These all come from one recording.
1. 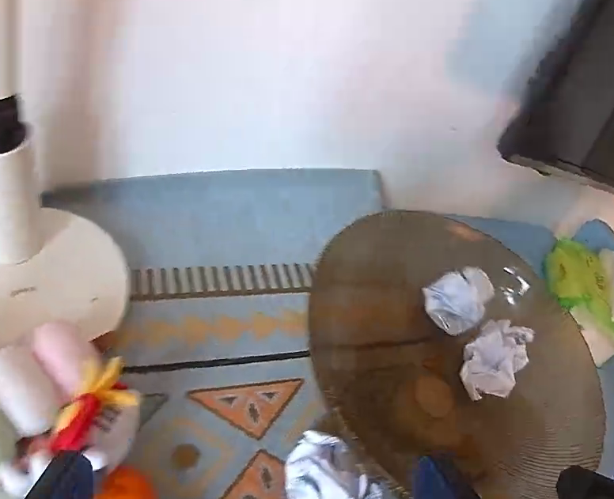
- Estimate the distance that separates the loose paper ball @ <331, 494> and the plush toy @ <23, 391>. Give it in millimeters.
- approximately 179 mm
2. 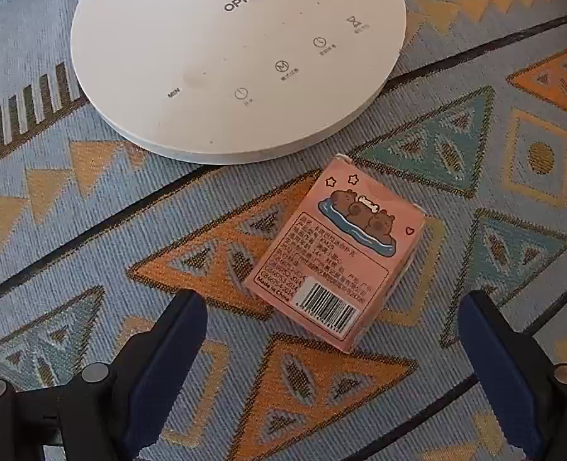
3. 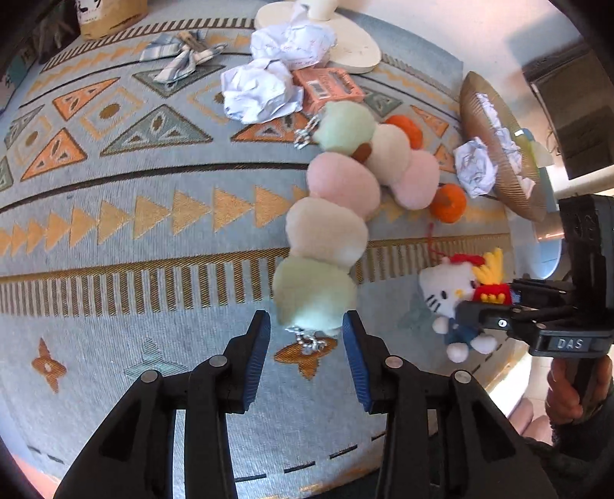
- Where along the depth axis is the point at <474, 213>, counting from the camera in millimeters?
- approximately 240 mm
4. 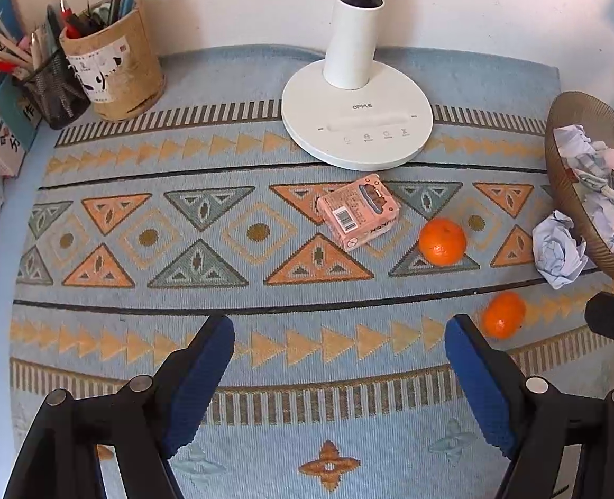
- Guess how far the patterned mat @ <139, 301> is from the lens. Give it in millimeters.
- approximately 241 mm
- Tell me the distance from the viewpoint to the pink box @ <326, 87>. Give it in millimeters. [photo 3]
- approximately 154 mm
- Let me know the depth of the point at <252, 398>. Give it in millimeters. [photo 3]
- approximately 74 mm
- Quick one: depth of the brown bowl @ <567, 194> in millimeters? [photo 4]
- approximately 221 mm
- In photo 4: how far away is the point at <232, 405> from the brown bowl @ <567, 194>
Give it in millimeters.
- approximately 333 mm
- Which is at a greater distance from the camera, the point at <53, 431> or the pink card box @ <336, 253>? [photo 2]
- the pink card box @ <336, 253>
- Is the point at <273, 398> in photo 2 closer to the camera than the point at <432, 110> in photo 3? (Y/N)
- Y
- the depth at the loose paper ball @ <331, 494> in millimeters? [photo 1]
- approximately 243 mm
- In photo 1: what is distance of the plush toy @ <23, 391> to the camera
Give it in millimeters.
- approximately 218 mm
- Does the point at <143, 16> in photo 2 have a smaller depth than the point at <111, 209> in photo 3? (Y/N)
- N
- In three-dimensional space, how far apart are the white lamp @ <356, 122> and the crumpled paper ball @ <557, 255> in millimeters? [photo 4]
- approximately 228 mm
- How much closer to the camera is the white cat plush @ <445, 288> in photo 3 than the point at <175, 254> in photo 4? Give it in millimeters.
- 103 mm
